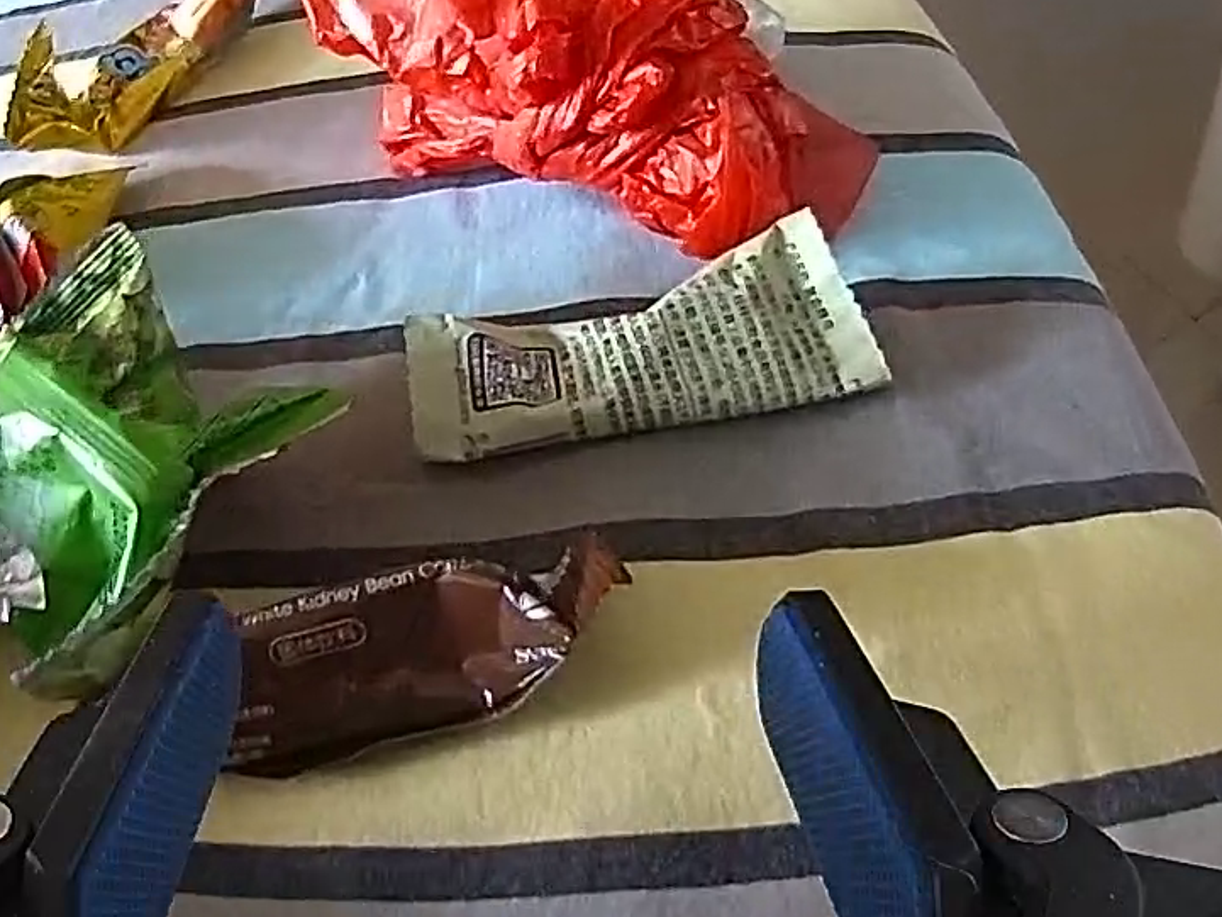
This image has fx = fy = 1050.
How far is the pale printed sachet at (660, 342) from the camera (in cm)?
17.9
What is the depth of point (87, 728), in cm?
8.8
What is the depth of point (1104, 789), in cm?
11.7
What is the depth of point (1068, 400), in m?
0.166
